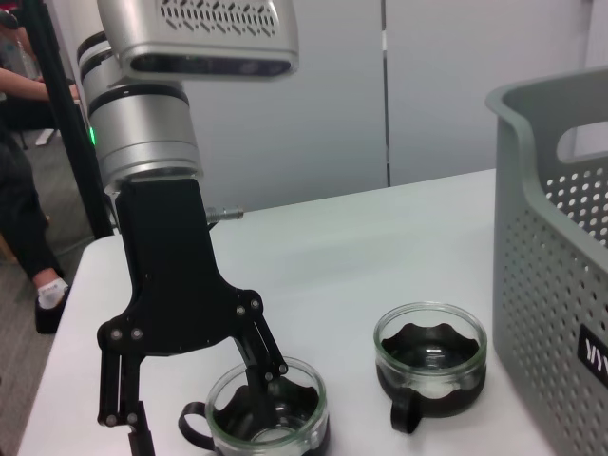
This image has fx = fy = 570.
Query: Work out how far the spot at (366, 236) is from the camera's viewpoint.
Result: I'd say 60.1 cm.
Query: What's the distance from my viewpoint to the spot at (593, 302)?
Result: 27.5 cm, roughly.
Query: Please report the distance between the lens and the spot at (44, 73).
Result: The depth is 93.5 cm.
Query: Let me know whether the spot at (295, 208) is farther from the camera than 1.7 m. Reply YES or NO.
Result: NO
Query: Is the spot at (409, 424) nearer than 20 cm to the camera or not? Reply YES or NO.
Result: NO
